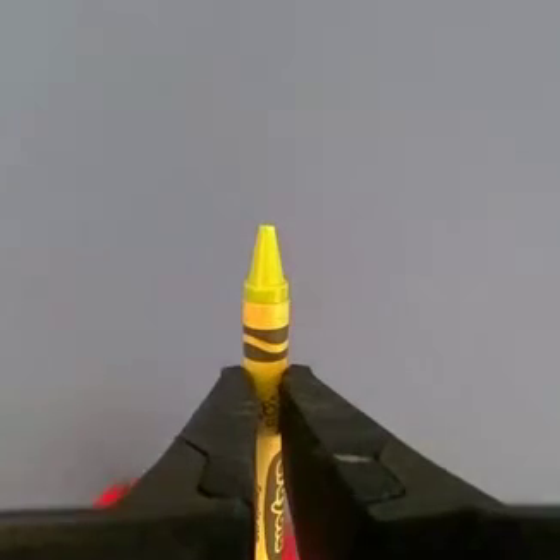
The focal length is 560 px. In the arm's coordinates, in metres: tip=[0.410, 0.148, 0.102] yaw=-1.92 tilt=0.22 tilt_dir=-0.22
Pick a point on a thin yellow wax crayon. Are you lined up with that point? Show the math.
Thin yellow wax crayon: pixel (263, 327)
Going straight down, the gripper lands at: (245, 318)
Gap right in the image ≈ -0.001 m
Gap up in the image ≈ 0.018 m
Image right, in the arm's axes = (cos(yaw), sin(yaw)) = (cos(-1.92), sin(-1.92)) = (-0.342, -0.940)
Image up, in the arm's axes = (-sin(yaw), cos(yaw)) = (0.940, -0.342)
Move = gap right * image right + gap up * image up = -0.001 * (-0.342, -0.940) + 0.018 * (0.940, -0.342) = (0.017, -0.005) m
Goal = tip + move = (0.410, 0.148) + (0.017, -0.005) = (0.427, 0.143) m
Length of the move = sqrt(0.017^2 + (-0.005)^2) = 0.018 m
Lined up (within 0.02 m)? 0.018 < 0.02, so yes
